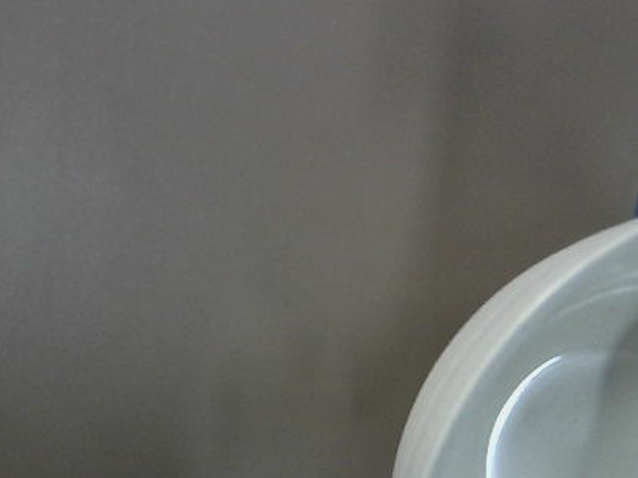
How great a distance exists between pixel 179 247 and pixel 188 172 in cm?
1.9

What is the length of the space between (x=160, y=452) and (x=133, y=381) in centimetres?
2.0

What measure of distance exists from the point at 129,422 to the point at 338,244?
0.072 metres

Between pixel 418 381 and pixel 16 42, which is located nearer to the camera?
pixel 16 42

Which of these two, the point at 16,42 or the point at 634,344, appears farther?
the point at 634,344

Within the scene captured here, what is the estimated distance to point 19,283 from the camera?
0.590 ft

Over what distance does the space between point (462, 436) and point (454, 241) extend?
0.171 ft

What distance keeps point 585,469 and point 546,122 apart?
0.098 m

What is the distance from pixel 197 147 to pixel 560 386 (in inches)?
4.59

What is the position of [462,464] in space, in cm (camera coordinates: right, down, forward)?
(3.8, 6.0, 18.9)

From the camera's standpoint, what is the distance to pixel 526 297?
0.182 meters

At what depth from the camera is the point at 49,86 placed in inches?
6.97

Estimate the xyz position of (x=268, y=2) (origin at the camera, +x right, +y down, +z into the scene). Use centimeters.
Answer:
(-1.2, -5.8, 18.3)

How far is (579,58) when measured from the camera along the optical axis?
19.6 centimetres

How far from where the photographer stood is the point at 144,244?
0.602 ft

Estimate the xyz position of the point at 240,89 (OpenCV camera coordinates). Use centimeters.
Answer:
(-1.9, -3.7, 18.3)

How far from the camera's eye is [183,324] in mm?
187

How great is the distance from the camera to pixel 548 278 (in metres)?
0.182

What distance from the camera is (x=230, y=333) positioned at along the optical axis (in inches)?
7.42

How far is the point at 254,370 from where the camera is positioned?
19.0 centimetres

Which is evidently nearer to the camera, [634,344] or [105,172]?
[105,172]
